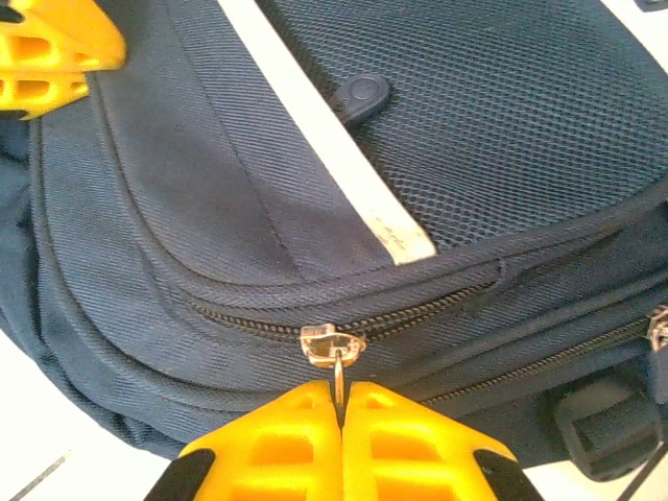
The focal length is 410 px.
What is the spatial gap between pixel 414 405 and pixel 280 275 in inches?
1.48

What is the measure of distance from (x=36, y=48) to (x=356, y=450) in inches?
5.94

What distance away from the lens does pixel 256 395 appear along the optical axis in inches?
4.15

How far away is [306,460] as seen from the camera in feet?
0.222

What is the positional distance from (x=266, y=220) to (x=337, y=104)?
0.110 ft

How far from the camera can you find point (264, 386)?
10.4 centimetres

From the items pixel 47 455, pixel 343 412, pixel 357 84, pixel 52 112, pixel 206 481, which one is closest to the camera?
pixel 206 481

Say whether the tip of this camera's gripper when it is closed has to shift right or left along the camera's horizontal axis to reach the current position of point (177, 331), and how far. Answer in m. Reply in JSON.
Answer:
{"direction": "left", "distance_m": 0.041}

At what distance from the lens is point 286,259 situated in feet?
0.295

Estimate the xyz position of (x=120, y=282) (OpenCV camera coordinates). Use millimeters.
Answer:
(-57, 7, 109)

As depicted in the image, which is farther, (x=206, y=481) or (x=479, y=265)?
(x=479, y=265)

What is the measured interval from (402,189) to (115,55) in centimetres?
10.0

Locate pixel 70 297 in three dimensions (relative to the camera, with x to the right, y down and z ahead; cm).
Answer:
(-7.6, 1.2, 11.8)

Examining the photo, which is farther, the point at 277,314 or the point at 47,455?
the point at 47,455

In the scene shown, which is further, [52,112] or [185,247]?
[52,112]

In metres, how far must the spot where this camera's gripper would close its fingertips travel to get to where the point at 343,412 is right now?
0.016

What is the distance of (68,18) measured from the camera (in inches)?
4.89

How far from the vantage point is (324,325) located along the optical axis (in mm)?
87

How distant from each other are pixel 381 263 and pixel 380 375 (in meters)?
0.036

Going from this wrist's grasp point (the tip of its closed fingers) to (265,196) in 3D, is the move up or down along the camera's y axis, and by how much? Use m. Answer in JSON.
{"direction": "up", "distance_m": 0.048}

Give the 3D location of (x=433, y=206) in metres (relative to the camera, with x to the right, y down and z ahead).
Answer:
(0.023, -0.011, 0.096)

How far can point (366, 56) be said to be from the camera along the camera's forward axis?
4.21 inches

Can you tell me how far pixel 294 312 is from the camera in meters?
0.088

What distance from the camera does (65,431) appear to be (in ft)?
0.680

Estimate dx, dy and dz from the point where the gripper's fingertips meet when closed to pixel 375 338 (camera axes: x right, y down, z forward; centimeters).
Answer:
(0.8, -1.5, 0.4)

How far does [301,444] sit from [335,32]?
10.1 centimetres

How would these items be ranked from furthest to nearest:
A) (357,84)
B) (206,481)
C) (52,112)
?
(52,112) > (357,84) > (206,481)
